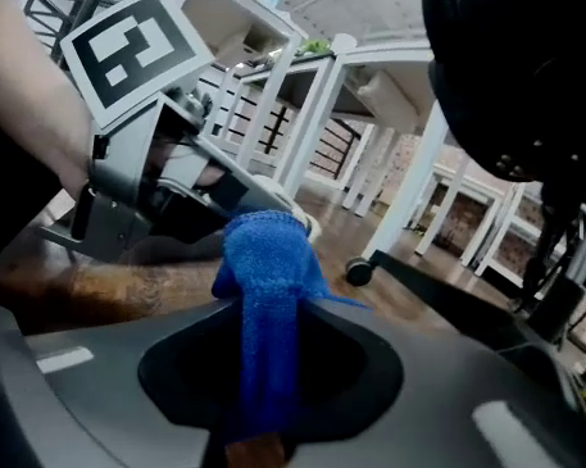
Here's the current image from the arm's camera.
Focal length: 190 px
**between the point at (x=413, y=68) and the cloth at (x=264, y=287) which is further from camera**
point at (x=413, y=68)

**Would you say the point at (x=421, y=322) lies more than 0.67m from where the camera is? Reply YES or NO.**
NO.

